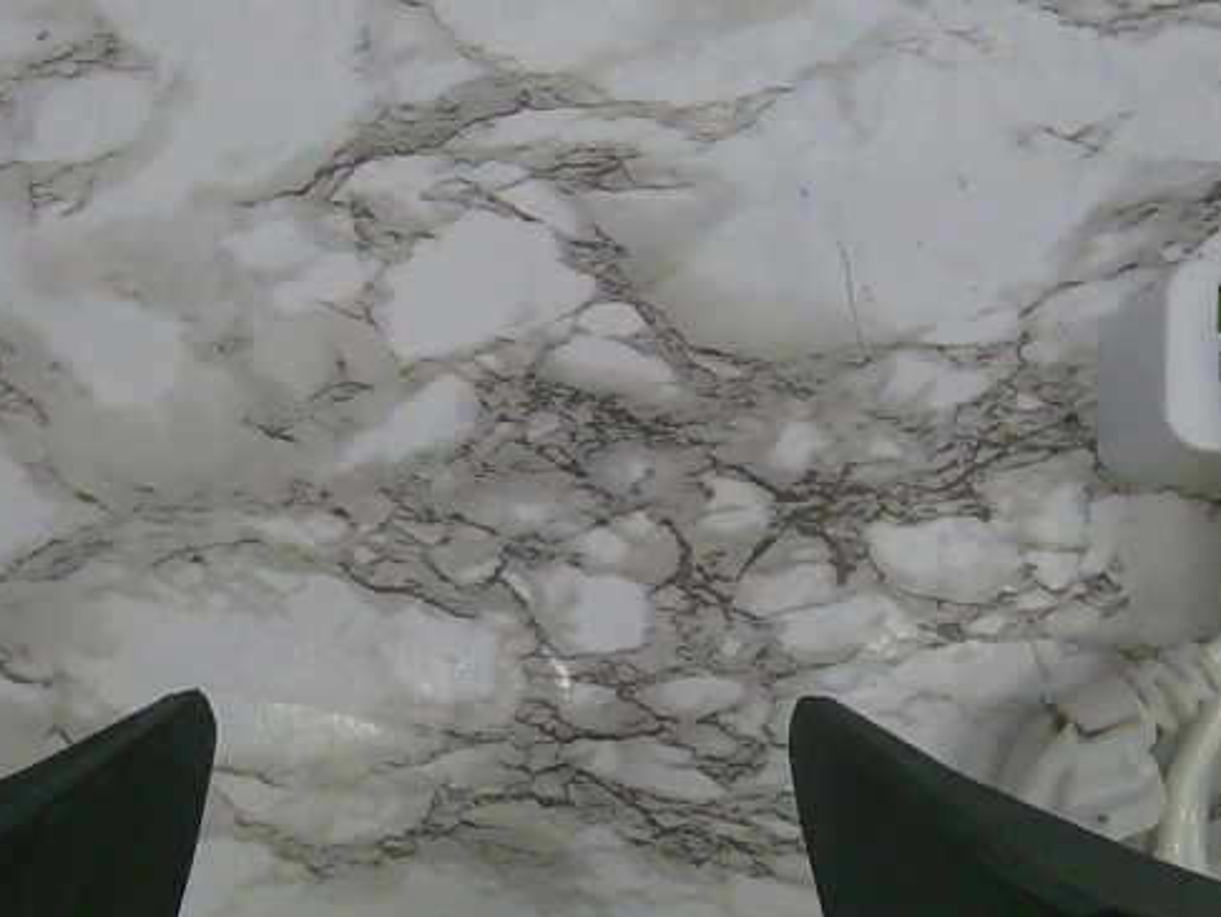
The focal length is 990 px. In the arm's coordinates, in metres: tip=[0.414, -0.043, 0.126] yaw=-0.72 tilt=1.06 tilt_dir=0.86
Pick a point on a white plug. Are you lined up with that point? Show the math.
White plug: at (1192, 355)
Going straight down, the gripper lands at: (524, 745)
Error right in the image ~ 0.166 m
Error up in the image ~ 0.093 m
Image right, in the arm's axes = (cos(yaw), sin(yaw)) = (cos(-0.72), sin(-0.72)) = (0.752, -0.659)
Image up, in the arm's axes = (-sin(yaw), cos(yaw)) = (0.659, 0.752)
Move = error right * image right + error up * image up = 0.166 * (0.752, -0.659) + 0.093 * (0.659, 0.752) = (0.186, -0.039) m
Goal = tip + move = (0.414, -0.043) + (0.186, -0.039) = (0.600, -0.082) m
Distance to move = sqrt(0.186**2 + (-0.039)**2) = 0.190 m
Lined up (within 0.02 m)? 0.190 >= 0.02, so no
